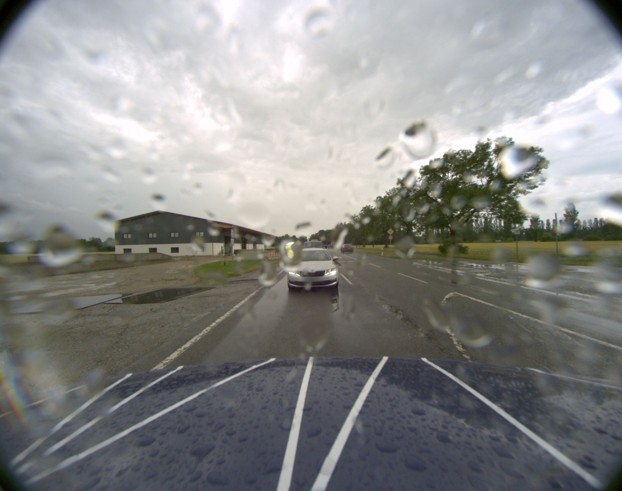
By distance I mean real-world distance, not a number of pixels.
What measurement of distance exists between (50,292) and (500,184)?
37.3 m

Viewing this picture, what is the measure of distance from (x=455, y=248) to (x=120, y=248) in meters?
65.4

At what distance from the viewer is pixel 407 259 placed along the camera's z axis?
22339mm

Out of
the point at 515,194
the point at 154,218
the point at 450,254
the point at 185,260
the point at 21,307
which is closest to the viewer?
the point at 21,307

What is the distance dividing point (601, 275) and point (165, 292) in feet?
67.3

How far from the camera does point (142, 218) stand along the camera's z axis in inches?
1961

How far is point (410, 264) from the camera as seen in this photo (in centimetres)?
1686

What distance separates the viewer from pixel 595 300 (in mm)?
6108

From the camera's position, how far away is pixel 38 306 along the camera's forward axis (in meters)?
8.84

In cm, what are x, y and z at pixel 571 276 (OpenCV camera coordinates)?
(1271, 138, 1073)

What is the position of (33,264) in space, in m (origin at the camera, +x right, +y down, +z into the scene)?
(-42.80, 2.54, 33.51)

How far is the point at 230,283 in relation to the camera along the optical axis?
10.7 m

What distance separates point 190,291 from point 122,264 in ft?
95.8

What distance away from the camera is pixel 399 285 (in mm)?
8401

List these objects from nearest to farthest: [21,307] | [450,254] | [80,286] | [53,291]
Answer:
[21,307]
[53,291]
[80,286]
[450,254]

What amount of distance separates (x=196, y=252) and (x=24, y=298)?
134ft

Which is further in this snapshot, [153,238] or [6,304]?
[153,238]

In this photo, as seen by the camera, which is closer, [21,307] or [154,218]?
[21,307]

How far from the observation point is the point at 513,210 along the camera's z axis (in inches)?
798

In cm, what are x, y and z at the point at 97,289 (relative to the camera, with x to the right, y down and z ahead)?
(-1251, 240, 1269)

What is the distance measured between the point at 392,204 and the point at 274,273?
33.2 meters

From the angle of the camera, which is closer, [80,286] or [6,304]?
[6,304]

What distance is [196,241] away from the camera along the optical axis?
4975 centimetres
